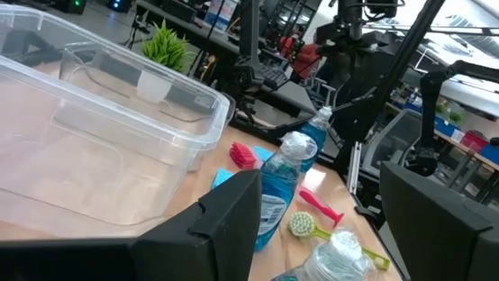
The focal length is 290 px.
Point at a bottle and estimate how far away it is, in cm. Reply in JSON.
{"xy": [281, 167], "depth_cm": 34.2}
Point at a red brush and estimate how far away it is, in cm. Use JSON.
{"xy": [243, 158], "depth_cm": 56.7}
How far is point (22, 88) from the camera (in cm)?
21.0
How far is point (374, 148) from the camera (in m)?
2.849
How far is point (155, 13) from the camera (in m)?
1.081
